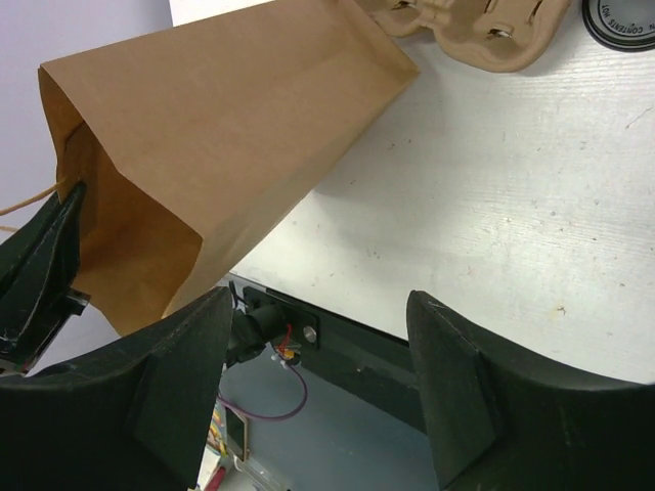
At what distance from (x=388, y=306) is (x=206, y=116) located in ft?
1.305

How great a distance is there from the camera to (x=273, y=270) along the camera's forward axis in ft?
2.411

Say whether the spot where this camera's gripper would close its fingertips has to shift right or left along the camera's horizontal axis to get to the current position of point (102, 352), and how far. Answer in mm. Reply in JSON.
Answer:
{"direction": "left", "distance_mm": 44}

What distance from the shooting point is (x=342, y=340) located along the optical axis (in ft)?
2.150

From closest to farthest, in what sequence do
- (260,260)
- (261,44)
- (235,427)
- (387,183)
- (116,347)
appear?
(116,347) < (261,44) < (387,183) < (260,260) < (235,427)

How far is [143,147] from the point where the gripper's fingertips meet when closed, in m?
0.140

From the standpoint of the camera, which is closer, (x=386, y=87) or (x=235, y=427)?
(x=386, y=87)

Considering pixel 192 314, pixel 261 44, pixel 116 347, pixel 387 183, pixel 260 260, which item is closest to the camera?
pixel 116 347

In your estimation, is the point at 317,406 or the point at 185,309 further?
the point at 317,406

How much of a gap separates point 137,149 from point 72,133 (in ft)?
0.254

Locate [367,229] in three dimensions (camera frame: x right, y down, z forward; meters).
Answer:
(0.059, -0.020, 0.561)

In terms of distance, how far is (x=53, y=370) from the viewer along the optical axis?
0.236 ft

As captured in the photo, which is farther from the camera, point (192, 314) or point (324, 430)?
point (324, 430)

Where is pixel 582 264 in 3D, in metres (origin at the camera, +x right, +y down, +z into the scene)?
(0.252, 0.020, 0.391)

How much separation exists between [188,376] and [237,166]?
17.4cm

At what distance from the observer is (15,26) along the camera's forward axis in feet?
1.976

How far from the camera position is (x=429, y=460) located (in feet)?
1.967

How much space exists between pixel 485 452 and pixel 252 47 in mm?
313

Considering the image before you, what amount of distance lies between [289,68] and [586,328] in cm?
38.1

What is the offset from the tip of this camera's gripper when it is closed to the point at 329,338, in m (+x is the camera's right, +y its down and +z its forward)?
(0.009, 0.139, 0.526)

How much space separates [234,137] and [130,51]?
0.255 feet

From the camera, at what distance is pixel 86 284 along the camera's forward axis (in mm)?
356

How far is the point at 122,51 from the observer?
9.29 inches

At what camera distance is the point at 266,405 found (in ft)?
2.924

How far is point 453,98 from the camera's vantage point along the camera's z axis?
0.431 meters

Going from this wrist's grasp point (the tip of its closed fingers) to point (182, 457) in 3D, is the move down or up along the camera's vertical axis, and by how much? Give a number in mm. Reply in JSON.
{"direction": "down", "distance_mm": 33}

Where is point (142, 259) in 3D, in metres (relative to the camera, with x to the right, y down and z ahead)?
(-0.173, 0.014, 0.380)
